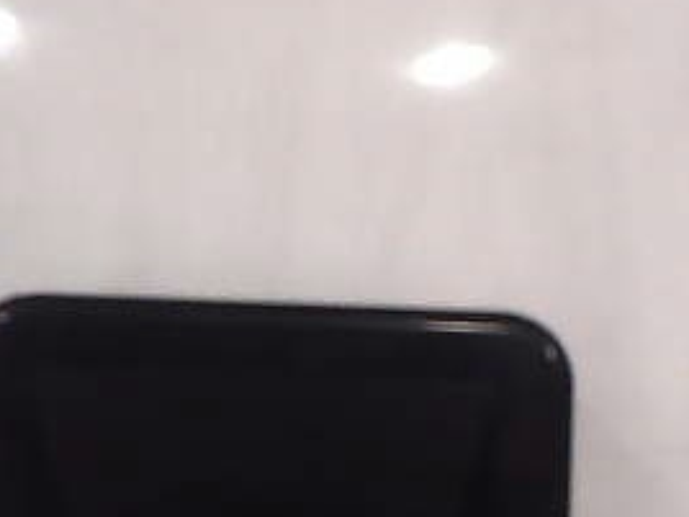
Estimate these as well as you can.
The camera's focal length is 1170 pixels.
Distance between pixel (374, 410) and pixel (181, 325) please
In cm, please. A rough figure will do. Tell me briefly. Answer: Looks like 2 cm.
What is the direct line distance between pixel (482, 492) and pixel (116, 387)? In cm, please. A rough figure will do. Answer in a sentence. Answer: My estimate is 3 cm.
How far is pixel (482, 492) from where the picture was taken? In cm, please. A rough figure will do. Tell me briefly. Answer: 10 cm, roughly.
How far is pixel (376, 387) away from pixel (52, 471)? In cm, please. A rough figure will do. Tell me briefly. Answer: Roughly 3 cm in a straight line.
